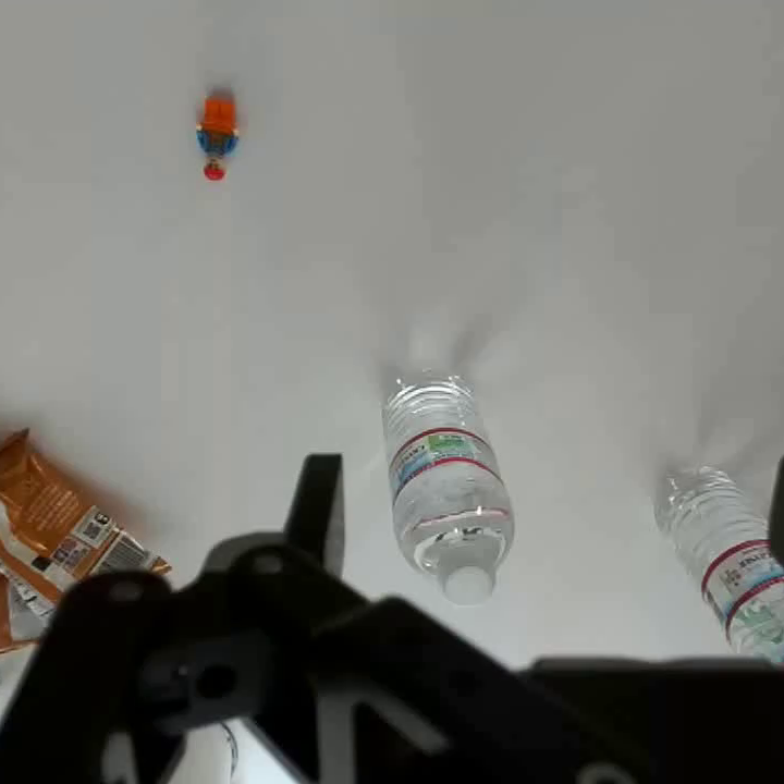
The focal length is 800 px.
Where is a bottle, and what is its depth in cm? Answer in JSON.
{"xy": [451, 504], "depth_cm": 40.4}
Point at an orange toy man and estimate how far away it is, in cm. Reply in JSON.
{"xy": [218, 134], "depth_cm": 45.9}
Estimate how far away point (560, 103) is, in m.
0.471
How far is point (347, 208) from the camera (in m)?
0.489
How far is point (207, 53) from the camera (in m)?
0.449
